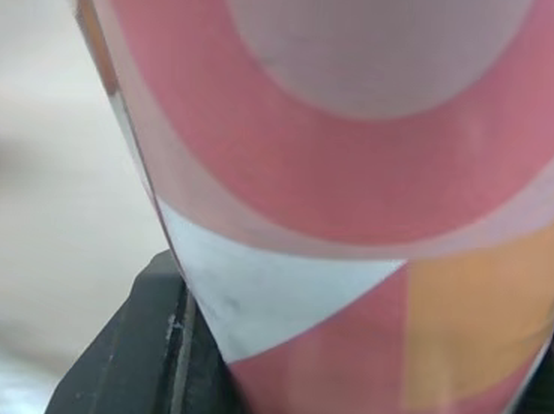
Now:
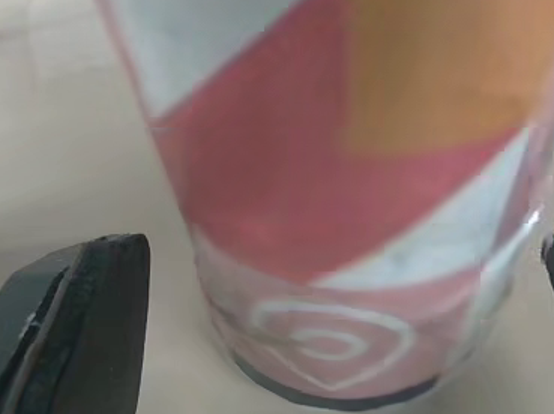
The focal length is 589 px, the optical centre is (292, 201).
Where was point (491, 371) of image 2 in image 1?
out of view
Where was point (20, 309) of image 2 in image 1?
on the gripper
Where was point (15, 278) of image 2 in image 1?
on the gripper
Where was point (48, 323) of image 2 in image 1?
on the gripper
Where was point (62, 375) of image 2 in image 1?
on the gripper
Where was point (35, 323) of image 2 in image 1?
on the gripper
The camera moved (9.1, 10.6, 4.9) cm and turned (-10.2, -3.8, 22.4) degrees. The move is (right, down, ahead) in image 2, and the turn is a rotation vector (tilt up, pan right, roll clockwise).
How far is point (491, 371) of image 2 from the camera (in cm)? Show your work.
In image 1: out of view, so can't triangulate
Depth ≈ 9.7 cm
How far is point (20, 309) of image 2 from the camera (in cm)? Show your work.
In image 1: it moves with the camera, so can't triangulate
Depth ≈ 6.6 cm
